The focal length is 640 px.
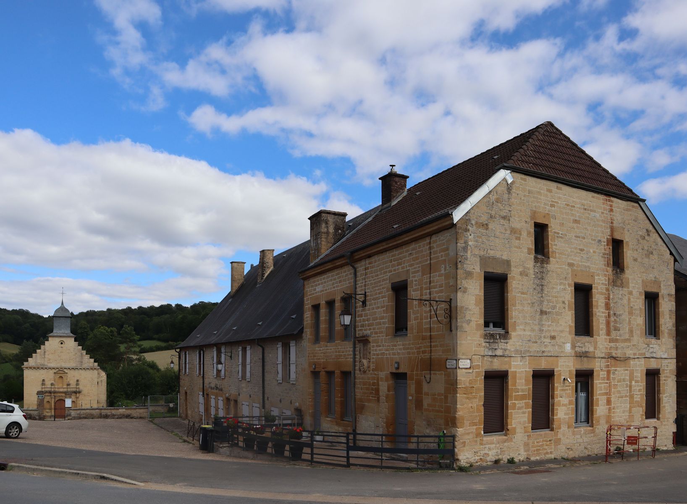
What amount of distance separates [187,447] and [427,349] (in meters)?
12.7

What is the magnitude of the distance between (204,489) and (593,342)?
10229mm

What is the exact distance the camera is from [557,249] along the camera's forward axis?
16.0 meters

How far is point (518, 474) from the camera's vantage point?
43.8 feet

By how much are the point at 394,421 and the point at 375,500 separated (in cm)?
611

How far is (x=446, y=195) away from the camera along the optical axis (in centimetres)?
1681

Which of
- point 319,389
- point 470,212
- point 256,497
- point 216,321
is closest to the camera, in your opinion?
point 256,497

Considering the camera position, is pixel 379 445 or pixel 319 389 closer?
pixel 379 445

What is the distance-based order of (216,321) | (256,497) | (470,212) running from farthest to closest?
(216,321) → (470,212) → (256,497)

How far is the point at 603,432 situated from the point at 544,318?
11.6ft

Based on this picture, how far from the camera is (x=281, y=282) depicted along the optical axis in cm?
3147

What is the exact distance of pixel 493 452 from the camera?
14422 mm

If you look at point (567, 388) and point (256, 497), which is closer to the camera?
point (256, 497)

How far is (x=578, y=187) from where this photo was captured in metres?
16.6

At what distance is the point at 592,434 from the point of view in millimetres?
16141

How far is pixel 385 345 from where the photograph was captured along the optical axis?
17062 millimetres

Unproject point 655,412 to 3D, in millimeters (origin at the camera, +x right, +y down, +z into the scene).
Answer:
(8685, 4456, 17891)

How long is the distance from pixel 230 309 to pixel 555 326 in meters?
25.1

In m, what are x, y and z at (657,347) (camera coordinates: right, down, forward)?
(8.77, 2.66, 17.97)

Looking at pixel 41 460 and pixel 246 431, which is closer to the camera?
pixel 41 460

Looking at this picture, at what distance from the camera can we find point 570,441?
15695mm

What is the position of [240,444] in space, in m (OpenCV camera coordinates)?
(-3.26, 6.10, 20.44)

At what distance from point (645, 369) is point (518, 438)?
201 inches
